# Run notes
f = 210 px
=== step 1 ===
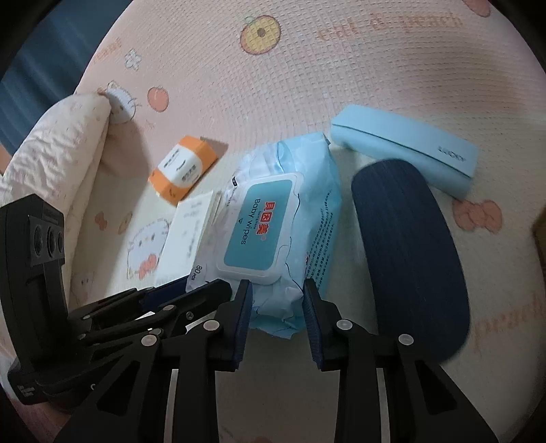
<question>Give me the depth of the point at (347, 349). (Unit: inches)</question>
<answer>2.5 inches</answer>
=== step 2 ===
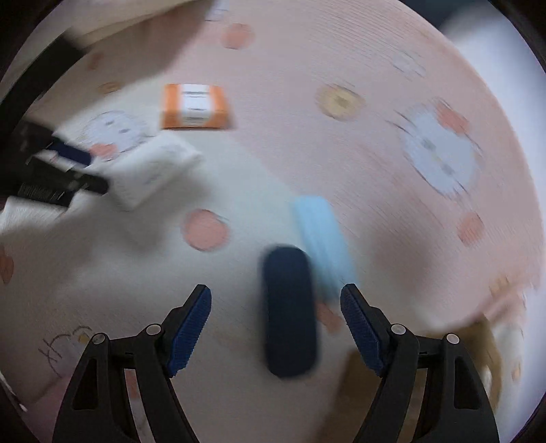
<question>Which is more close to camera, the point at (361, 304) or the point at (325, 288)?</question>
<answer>The point at (361, 304)</answer>
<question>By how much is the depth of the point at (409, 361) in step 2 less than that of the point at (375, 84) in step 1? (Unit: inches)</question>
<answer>5.5 inches</answer>
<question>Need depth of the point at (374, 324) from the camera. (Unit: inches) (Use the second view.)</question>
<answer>2.8 inches</answer>
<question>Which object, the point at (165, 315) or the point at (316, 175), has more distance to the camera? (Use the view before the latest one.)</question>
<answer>The point at (316, 175)</answer>
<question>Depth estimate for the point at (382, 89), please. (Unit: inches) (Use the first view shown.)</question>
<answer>7.4 inches</answer>
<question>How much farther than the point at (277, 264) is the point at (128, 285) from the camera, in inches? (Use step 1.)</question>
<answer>5.5 inches</answer>
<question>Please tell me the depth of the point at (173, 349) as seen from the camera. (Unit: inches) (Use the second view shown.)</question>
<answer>2.3 inches</answer>
